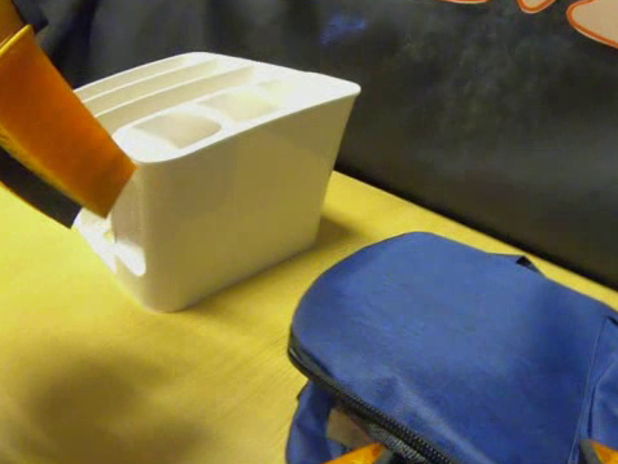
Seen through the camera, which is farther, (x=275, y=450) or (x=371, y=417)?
(x=275, y=450)

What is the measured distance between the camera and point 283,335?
320 mm

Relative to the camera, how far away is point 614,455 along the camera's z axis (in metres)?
0.088

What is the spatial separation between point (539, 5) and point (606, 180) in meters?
0.262

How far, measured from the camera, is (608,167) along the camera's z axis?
1.253ft

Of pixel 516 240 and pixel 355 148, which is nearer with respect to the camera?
pixel 516 240

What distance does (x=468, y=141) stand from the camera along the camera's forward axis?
48.2 cm

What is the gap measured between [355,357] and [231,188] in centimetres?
19.2

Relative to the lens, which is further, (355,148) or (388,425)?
(355,148)

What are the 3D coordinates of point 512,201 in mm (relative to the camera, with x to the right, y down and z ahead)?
(251, -47, 471)

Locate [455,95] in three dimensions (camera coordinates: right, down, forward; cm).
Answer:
(16.5, -19.7, 47.1)

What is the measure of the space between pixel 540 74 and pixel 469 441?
18.04 inches

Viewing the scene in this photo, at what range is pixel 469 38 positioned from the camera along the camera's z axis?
43.5cm

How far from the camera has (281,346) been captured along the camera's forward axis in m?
0.310

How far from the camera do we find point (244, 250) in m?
0.352

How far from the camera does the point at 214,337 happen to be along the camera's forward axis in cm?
31.3

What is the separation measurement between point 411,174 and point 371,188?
61mm

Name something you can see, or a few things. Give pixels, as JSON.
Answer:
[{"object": "blue schoolbag", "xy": [507, 381]}]
